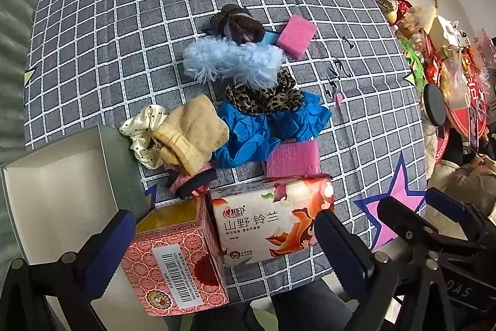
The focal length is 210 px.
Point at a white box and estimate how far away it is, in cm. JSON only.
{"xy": [64, 190], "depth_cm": 27.5}
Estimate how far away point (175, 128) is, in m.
0.229
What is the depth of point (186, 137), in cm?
22.4
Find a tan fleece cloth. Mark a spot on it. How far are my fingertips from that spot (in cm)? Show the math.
Where the fingertips would meet: pixel (224, 205), depth ≈ 13.1 cm
Tan fleece cloth: pixel (192, 132), depth ≈ 22.5 cm
Ahead = object depth - fingertip depth = 22.5 - 13.1 = 9.4 cm
Right of the fingertips ≈ -3.4 cm
Down from the fingertips ≈ -5.4 cm
Total distance = sqrt(ahead^2 + right^2 + down^2) = sqrt(9.4^2 + (-3.4)^2 + (-5.4)^2) = 11.4 cm
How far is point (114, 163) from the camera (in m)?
0.212
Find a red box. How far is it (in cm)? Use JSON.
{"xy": [172, 264], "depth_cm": 14.4}
